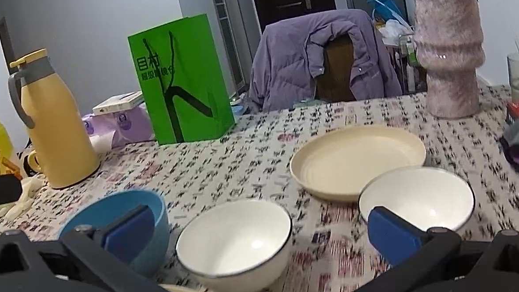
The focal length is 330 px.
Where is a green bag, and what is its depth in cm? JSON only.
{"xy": [176, 62], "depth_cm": 68.7}
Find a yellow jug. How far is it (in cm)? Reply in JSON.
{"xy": [44, 102], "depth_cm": 60.5}
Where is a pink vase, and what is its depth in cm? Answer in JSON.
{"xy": [448, 24], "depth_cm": 47.5}
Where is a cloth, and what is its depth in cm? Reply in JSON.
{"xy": [289, 60], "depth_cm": 131.0}
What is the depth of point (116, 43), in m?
3.102
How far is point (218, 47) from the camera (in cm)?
356.5
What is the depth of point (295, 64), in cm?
130.4
